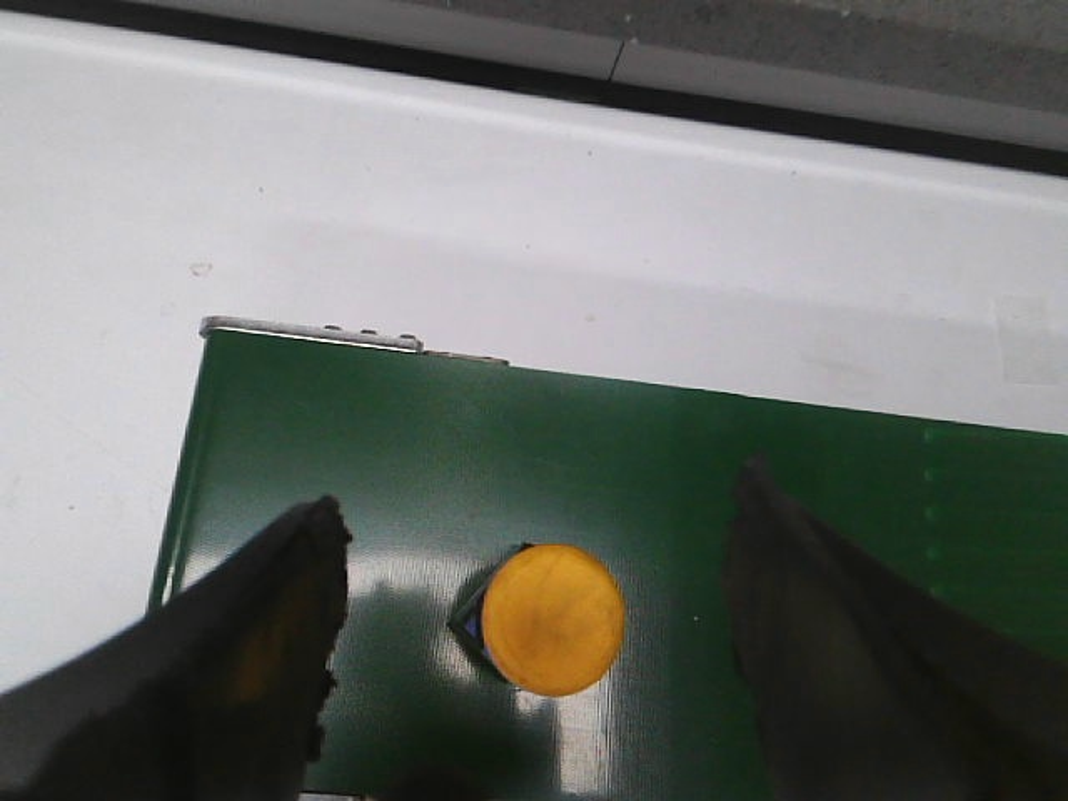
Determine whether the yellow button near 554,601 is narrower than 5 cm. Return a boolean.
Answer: True
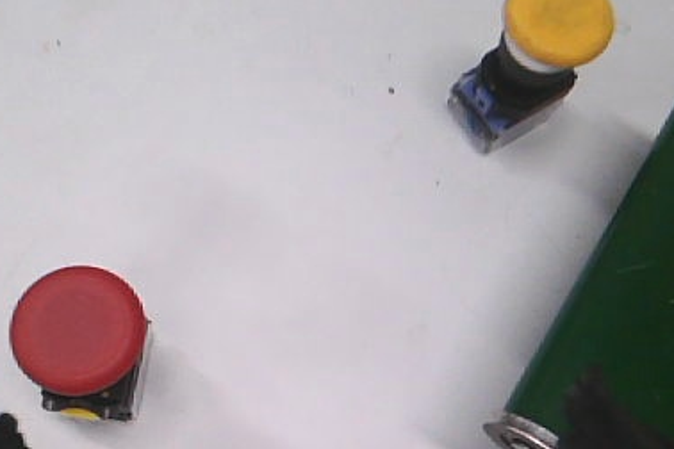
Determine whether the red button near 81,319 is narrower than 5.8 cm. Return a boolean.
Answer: True
